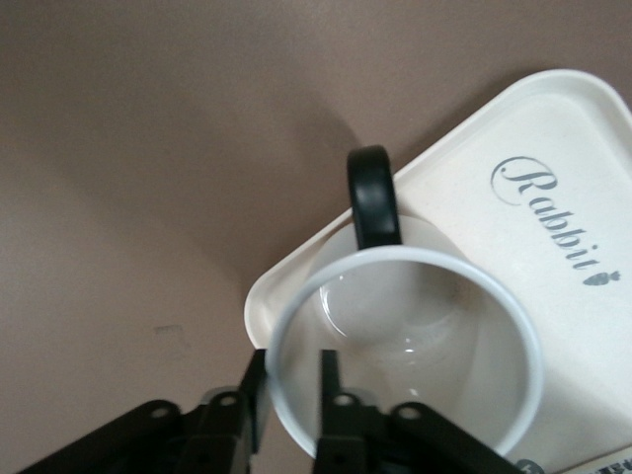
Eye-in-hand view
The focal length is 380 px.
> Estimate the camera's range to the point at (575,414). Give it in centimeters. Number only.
22.1
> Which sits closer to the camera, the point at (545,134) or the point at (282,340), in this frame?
point at (282,340)
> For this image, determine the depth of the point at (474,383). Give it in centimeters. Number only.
16.6
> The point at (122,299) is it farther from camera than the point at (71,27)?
yes
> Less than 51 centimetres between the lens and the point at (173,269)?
yes
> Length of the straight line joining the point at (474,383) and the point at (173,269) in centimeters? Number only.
17.7
